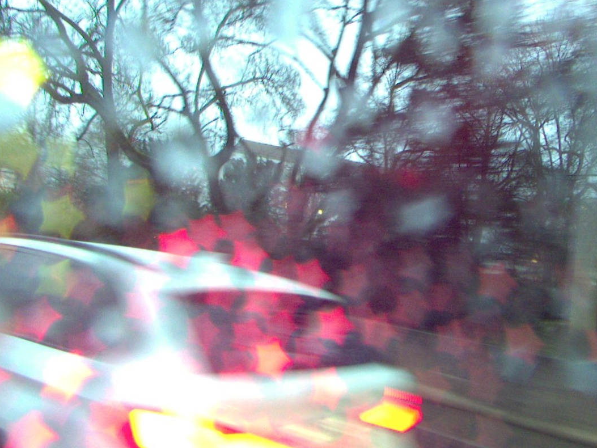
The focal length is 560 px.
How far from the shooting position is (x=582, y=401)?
17.8 ft

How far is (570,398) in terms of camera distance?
18.0 feet

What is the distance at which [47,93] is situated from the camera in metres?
19.5

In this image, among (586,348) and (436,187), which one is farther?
(436,187)

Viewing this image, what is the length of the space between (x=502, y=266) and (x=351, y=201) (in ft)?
8.74

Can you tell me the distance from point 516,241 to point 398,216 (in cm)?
175

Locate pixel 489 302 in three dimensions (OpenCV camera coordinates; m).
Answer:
(2.77, 1.09, 7.90)

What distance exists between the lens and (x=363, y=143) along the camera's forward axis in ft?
31.2

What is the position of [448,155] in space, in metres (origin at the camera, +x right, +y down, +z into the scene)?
(2.12, -0.92, 7.85)

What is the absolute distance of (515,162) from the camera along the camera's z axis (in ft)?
27.2

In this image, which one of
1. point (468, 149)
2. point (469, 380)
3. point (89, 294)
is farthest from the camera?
point (468, 149)

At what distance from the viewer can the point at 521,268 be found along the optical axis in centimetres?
855

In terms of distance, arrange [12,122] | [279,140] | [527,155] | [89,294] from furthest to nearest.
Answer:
[12,122]
[279,140]
[527,155]
[89,294]

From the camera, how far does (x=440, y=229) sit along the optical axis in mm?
8665

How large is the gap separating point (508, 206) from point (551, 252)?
1.07 metres

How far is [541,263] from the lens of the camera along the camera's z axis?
7902 millimetres

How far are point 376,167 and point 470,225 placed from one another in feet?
7.14

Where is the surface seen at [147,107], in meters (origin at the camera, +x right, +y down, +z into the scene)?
(-3.60, -2.66, 13.84)

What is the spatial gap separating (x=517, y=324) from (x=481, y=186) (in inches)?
81.7

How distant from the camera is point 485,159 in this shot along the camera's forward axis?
8.21 metres

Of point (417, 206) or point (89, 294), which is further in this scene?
point (417, 206)

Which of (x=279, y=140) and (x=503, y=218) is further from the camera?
(x=279, y=140)

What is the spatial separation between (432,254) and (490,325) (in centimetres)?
133
